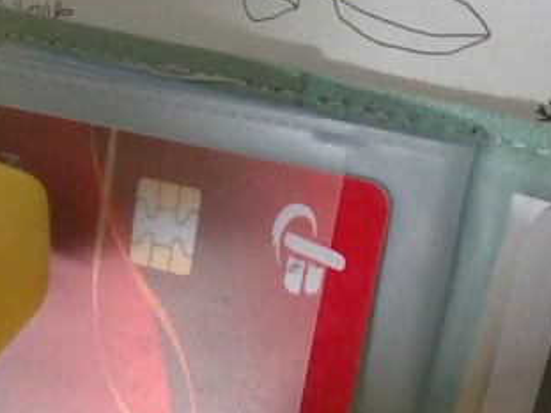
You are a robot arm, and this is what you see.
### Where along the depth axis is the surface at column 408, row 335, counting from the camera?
It's roughly 8.0 cm from the lens.

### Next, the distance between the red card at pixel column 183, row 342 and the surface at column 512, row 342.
It's about 4.1 cm.

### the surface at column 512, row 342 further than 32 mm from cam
Yes.

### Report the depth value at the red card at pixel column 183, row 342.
Depth: 8.8 cm.

